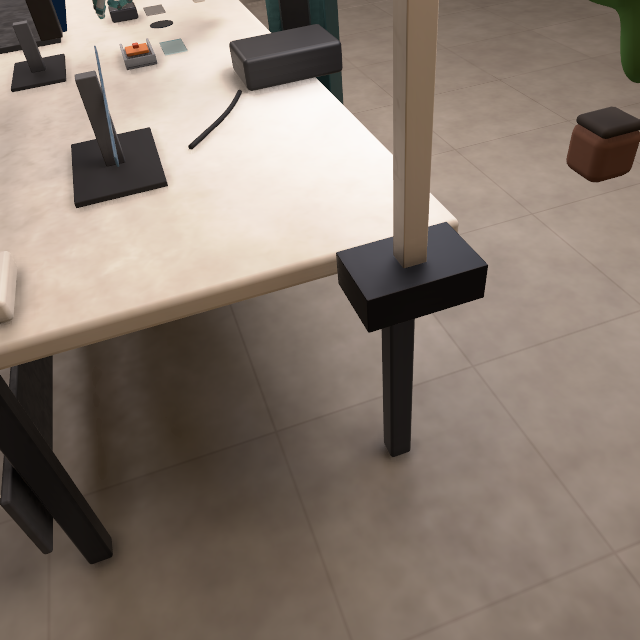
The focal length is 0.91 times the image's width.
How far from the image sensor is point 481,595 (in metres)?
1.23

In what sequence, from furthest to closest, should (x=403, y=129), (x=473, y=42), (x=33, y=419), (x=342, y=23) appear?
1. (x=342, y=23)
2. (x=473, y=42)
3. (x=33, y=419)
4. (x=403, y=129)

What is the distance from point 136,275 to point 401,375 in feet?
2.02

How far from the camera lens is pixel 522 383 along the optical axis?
1.64 metres

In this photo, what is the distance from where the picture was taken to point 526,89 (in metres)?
3.08

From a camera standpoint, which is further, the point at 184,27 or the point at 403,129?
the point at 184,27

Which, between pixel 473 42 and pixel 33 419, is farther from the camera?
pixel 473 42

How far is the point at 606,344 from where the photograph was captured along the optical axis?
67.51 inches

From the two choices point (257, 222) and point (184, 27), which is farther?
point (184, 27)

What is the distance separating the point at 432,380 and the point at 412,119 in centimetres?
110.4

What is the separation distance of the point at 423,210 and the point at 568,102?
261.3 centimetres

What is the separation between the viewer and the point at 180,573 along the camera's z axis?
1.32m

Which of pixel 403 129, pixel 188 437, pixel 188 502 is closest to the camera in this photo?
pixel 403 129

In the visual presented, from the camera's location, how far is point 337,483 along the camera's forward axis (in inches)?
57.20

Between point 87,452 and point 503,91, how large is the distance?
2.70 metres

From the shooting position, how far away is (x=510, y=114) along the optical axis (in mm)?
2879

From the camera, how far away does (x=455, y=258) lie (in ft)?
2.67

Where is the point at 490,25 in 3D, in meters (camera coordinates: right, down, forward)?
(1.133, -1.956, 3.875)

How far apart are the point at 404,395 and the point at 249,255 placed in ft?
1.83

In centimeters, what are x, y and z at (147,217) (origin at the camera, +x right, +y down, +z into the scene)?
(-31.9, -19.0, 108.0)

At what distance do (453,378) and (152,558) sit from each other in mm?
918

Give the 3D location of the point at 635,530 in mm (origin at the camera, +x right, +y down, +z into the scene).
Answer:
(704, 470, 1302)

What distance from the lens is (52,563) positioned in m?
1.36
